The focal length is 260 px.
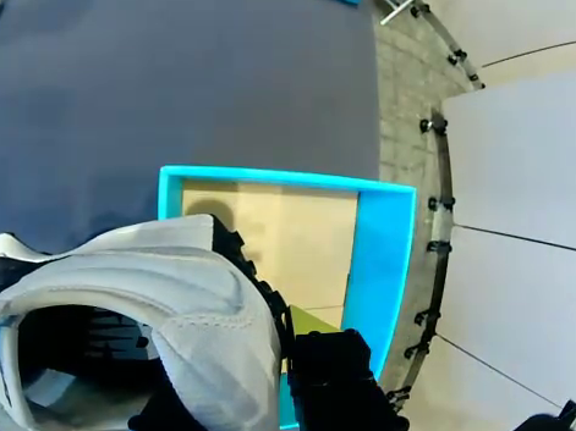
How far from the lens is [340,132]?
41.9cm

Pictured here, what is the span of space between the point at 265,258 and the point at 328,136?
0.224m

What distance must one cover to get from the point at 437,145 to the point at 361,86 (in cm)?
139.9

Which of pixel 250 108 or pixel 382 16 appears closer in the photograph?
pixel 250 108

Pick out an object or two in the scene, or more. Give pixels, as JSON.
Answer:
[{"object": "heel collar", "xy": [218, 327]}]

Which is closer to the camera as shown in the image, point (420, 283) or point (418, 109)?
point (418, 109)

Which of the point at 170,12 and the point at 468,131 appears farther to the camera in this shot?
the point at 468,131

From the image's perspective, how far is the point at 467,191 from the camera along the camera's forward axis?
51.62 inches

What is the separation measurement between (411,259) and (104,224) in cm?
163.3

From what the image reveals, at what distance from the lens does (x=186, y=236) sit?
4.40 inches

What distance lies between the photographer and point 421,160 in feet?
4.771

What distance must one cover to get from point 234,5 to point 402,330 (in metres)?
1.962

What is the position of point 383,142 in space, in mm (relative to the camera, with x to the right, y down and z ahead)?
(545, -412, 1352)

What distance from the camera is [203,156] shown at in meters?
0.358

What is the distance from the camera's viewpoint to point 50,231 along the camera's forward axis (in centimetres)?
28.8

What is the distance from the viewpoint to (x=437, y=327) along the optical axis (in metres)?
1.555

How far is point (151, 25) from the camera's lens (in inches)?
11.75

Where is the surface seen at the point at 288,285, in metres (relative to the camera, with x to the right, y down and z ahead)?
(0.001, 0.115, 0.414)
